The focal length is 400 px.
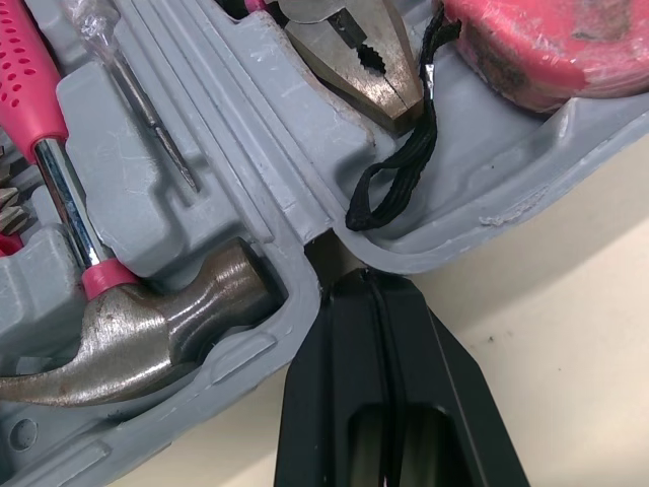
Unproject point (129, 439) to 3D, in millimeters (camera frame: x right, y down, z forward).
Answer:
(-44, 44, 87)

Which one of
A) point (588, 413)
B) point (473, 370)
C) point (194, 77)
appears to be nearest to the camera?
point (473, 370)

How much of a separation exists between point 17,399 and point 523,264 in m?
0.126

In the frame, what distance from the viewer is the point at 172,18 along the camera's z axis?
0.381ft

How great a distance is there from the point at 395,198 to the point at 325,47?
4.6 centimetres

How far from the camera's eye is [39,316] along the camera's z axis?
102 millimetres

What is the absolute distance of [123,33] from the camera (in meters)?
0.120

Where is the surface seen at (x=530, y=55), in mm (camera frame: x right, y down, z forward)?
(45, -41, 88)

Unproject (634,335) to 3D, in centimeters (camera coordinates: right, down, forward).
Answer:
(7.0, 2.2, 9.1)

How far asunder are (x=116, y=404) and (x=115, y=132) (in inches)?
2.84

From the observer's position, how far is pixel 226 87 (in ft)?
0.352

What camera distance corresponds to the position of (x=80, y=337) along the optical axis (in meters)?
0.094

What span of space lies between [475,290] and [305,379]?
52 mm

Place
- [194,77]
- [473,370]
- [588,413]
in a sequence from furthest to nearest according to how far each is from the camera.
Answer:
[194,77] → [588,413] → [473,370]

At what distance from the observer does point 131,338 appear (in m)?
0.094

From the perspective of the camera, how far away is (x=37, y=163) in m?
0.115

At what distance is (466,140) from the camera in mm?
100

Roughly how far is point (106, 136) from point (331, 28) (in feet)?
0.223

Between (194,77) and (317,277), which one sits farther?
(194,77)

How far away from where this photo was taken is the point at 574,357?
91mm

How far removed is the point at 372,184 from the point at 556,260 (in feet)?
0.158

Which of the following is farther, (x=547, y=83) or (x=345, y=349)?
(x=547, y=83)
